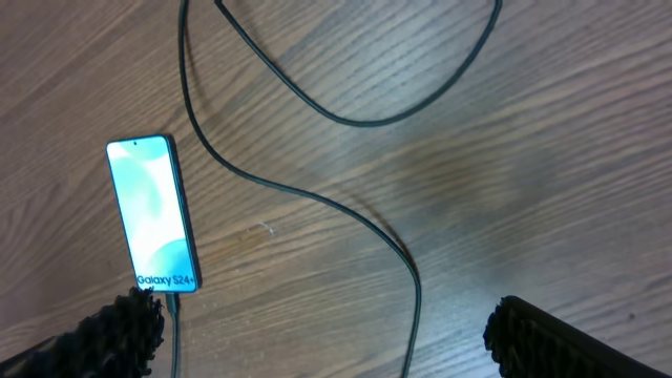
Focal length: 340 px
Prompt: how much further does the gripper need to advance to be level with the phone at <141, 156>
a: 9 inches
b: 18 inches
Response: a

Prompt: Identify whether the phone at <141, 156> is left or right of the gripper in the image.
a: left
b: right
Response: a

